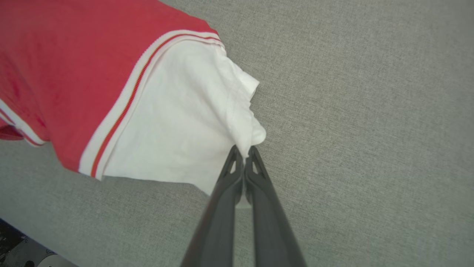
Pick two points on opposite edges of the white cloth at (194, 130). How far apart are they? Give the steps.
Actual span ~ 10.0 cm
Edges: (170, 181), (229, 59)
Apparent span = sqrt((229 - 170)**2 + (181 - 59)**2) = 136 px
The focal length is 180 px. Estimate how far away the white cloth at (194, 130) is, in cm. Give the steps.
Distance = focal length * actual span / apparent span = 180 * 10.0 / 136 = 13.2 cm
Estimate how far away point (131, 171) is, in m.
0.13
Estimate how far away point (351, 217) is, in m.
0.15
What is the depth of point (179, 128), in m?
0.13
